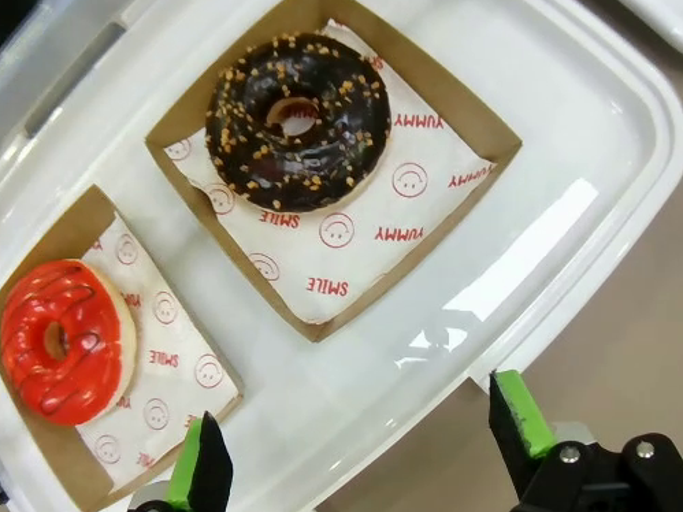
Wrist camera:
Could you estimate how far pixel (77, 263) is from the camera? 241 millimetres
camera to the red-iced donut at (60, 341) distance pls 244 millimetres
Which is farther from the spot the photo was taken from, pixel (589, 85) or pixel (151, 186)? pixel (151, 186)
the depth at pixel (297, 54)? 222 millimetres
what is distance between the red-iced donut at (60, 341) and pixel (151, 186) 103 millimetres
